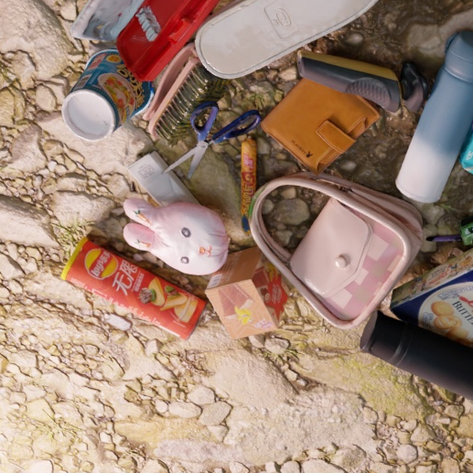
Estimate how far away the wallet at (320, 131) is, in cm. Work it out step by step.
Edges: (363, 98), (301, 164)
Actual size across the line of sight ≈ 11.8 cm
Apparent size = √((363 − 301)² + (164 − 98)²) = 91 px
Focal length ≈ 840 px
Distance from the camera = focal length × actual size / apparent size = 840 × 11.8 / 91 = 108.9 cm
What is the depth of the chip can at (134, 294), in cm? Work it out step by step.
Edges: (71, 256), (197, 323)
Actual size across the line of sight ≈ 21.8 cm
Apparent size = √((197 − 71)² + (323 − 256)²) = 143 px
Distance from the camera = focal length × actual size / apparent size = 840 × 21.8 / 143 = 128.1 cm
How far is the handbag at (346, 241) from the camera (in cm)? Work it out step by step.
Edges: (263, 185), (393, 287)
Actual size across the line of sight ≈ 23.2 cm
Apparent size = √((393 − 263)² + (287 − 185)²) = 165 px
Distance from the camera = focal length × actual size / apparent size = 840 × 23.2 / 165 = 118.1 cm
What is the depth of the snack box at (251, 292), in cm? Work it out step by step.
Edges: (229, 253), (272, 331)
Actual size across the line of sight ≈ 13.0 cm
Apparent size = √((272 − 229)² + (331 − 253)²) = 89 px
Distance from the camera = focal length × actual size / apparent size = 840 × 13.0 / 89 = 122.7 cm
